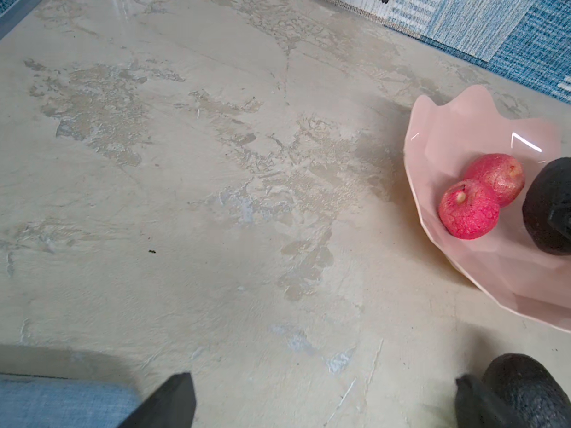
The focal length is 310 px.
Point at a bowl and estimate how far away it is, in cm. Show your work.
Position in the image: (546, 286)
Edge pixels: (455, 98), (556, 328)
Size in the image = √((556 - 455)² + (328 - 98)²) = 251 px
Physical size ≈ 23.5 cm
Depth = focal length × physical size / size in the image = 310 × 23.5 / 251 = 29.0 cm
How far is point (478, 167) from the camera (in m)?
0.335
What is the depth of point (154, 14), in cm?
35.6
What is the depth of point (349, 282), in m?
0.281
